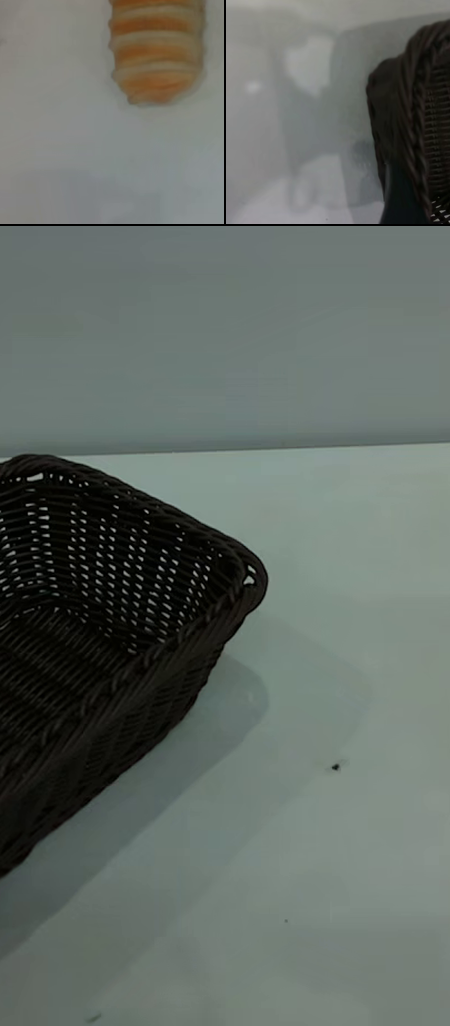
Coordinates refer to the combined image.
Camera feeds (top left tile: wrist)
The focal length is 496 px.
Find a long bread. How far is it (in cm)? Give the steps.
Location: (154, 11)
Opposite edges: (112, 12), (204, 12)
Size in the image = 204 - 112 = 92 px
Actual size ≈ 6.3 cm
Depth = focal length * actual size / size in the image = 496 * 6.3 / 92 = 34.0 cm
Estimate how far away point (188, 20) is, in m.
0.32
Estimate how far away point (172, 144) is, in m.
0.35
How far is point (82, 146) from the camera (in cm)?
35.7
